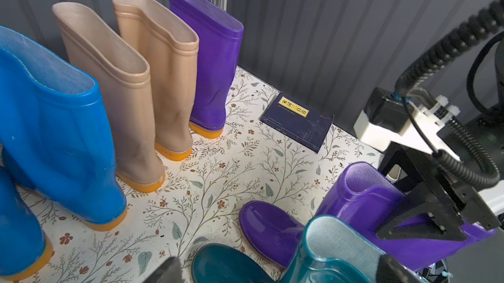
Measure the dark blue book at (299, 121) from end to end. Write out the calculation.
True size ≈ 18.4 cm
Opposite edges: (268, 106), (326, 134)
Size in pixels = √((326 - 268)² + (134 - 106)²) = 64 px
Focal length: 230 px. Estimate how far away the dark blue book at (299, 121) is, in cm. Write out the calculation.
Distance = focal length × true size / size in pixels = 230 × 18.4 / 64 = 66.1 cm
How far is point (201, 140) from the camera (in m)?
0.553
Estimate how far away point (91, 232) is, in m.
0.375
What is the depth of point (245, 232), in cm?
41.1
